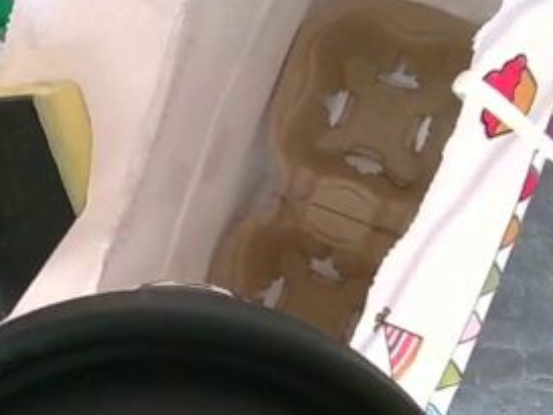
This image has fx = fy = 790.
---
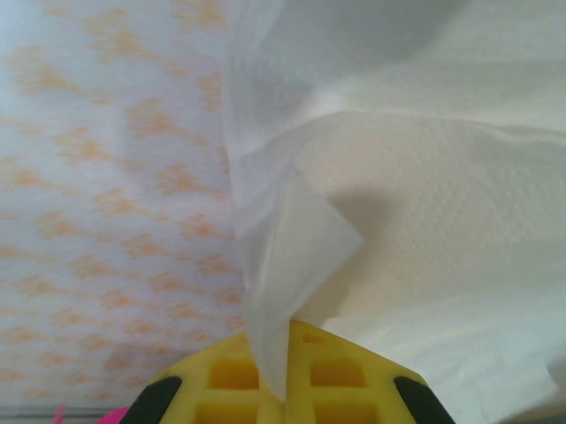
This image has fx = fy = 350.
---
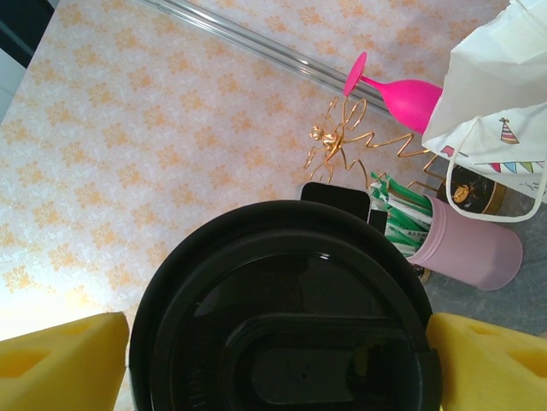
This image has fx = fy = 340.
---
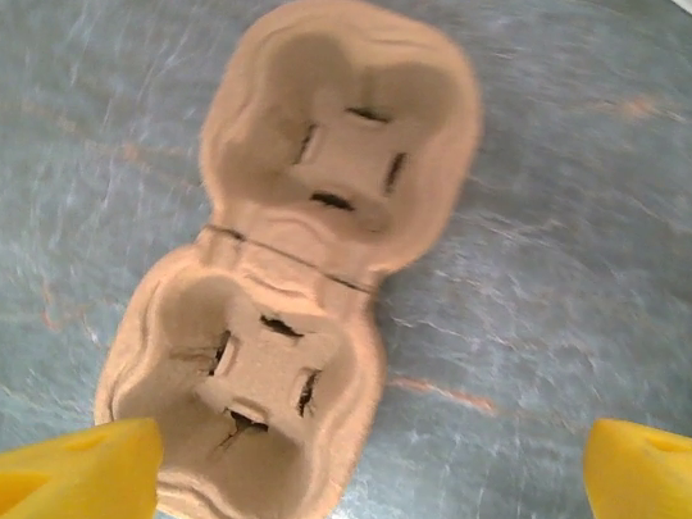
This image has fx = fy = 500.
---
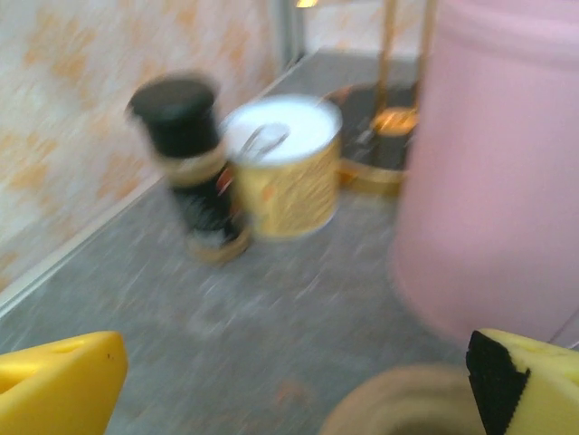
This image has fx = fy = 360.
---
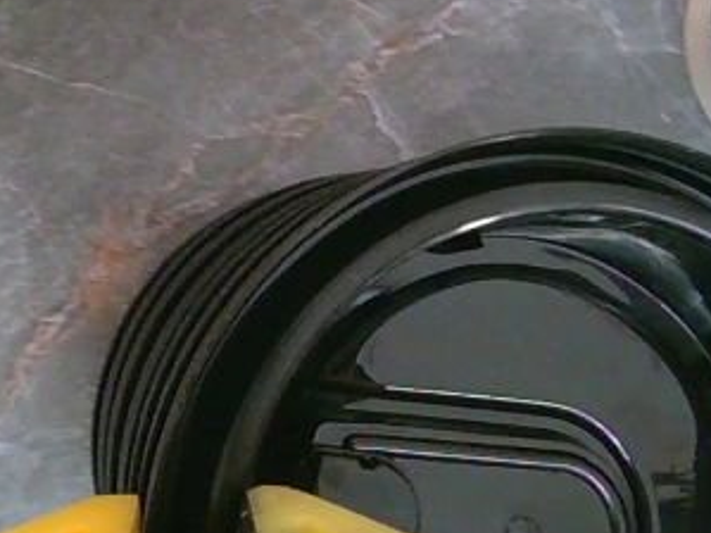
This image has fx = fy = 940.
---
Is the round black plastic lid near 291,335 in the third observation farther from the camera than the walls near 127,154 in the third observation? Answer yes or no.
no

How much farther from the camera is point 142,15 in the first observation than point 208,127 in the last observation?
6.5cm

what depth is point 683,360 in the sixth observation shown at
around 12.4cm

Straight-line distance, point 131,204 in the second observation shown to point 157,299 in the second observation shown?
around 22.3cm

